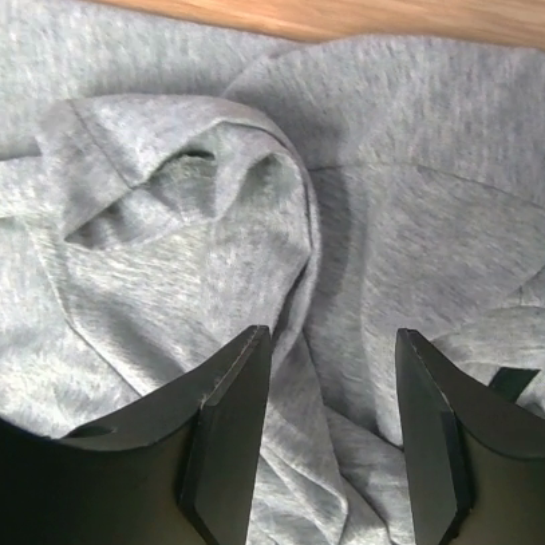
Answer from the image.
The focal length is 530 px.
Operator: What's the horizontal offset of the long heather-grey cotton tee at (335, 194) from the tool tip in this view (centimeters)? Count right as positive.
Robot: +0.1
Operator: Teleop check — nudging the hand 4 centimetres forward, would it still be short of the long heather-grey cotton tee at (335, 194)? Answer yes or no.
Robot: Yes
